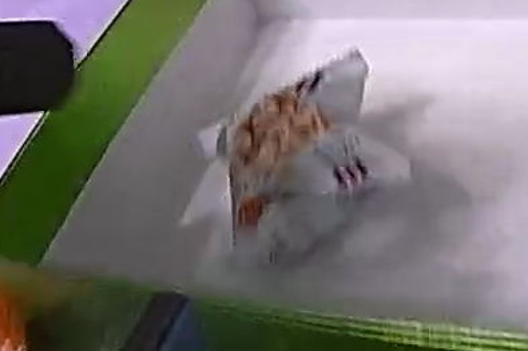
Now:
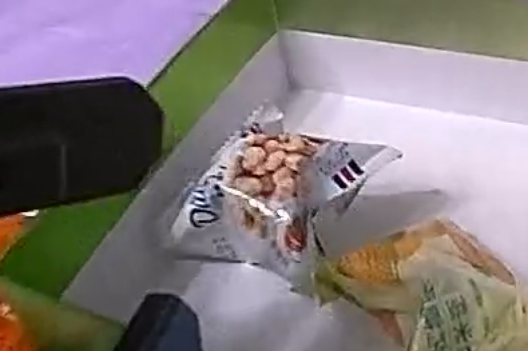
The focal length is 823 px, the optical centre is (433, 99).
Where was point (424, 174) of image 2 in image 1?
[401, 85]
